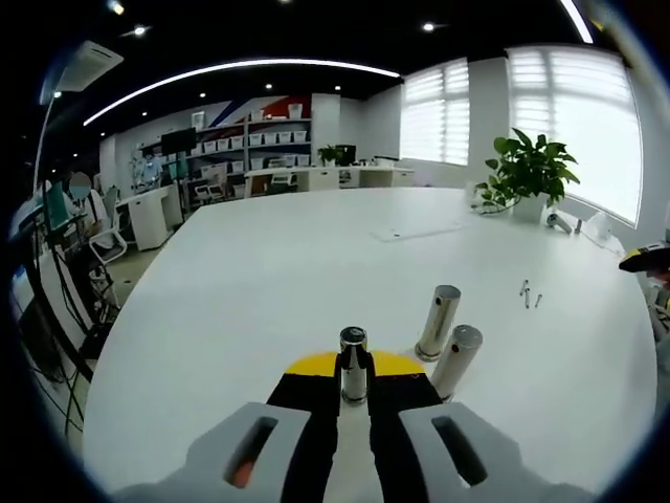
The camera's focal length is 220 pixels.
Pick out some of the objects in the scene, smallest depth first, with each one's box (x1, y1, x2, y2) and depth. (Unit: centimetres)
1. white desk: [244, 166, 414, 198], 271.8 cm
2. white window blind: [401, 59, 470, 166], 295.2 cm
3. green potted plant: [317, 145, 343, 166], 313.7 cm
4. white storage bin: [230, 135, 243, 150], 396.4 cm
5. white storage bin: [249, 133, 263, 146], 411.8 cm
6. white storage bin: [230, 160, 244, 173], 419.1 cm
7. white storage bin: [288, 104, 303, 119], 420.6 cm
8. white storage bin: [263, 132, 277, 145], 424.6 cm
9. white storage bin: [250, 157, 264, 171], 435.9 cm
10. white storage bin: [293, 131, 307, 143], 447.9 cm
11. white storage bin: [297, 154, 310, 167], 475.6 cm

